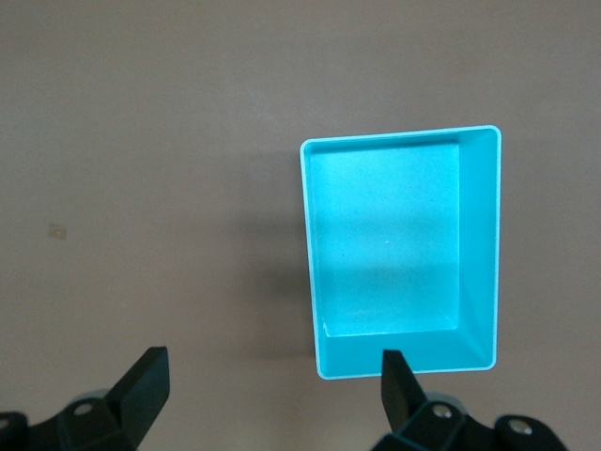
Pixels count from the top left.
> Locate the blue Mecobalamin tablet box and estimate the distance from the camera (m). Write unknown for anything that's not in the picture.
unknown
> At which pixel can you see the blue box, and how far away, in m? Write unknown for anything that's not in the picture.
<398, 254>, 0.561 m
